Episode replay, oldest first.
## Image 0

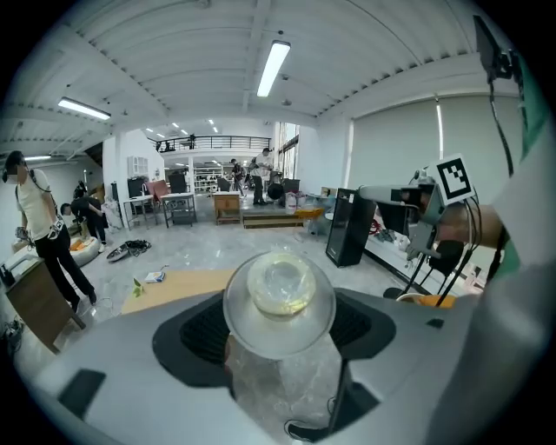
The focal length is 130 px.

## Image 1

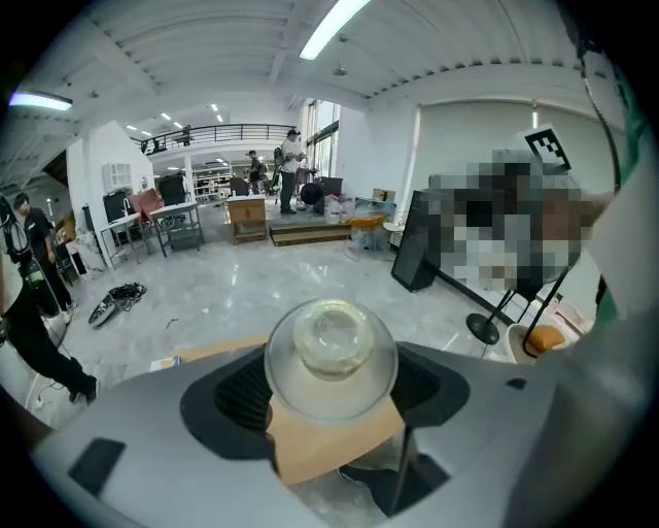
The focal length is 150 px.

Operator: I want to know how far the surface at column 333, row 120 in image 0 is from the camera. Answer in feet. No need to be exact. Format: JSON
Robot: {"estimate_ft": 8}
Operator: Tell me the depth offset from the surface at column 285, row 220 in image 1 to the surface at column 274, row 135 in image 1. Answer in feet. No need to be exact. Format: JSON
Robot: {"estimate_ft": 9}
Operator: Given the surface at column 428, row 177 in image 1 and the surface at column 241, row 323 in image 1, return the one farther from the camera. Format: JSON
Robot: {"estimate": "surface at column 428, row 177 in image 1"}
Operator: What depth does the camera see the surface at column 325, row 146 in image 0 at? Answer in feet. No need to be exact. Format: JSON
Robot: {"estimate_ft": 9}
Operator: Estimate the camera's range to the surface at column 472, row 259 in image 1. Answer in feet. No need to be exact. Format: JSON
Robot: {"estimate_ft": 5}
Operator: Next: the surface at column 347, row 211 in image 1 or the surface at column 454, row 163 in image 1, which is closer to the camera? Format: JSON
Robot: {"estimate": "surface at column 454, row 163 in image 1"}
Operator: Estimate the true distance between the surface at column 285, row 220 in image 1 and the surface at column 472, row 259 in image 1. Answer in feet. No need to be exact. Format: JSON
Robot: {"estimate_ft": 10}
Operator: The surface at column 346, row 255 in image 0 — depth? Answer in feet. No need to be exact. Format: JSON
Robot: {"estimate_ft": 5}
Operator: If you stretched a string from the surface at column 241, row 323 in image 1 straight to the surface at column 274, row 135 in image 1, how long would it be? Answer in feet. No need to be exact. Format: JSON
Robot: {"estimate_ft": 27}
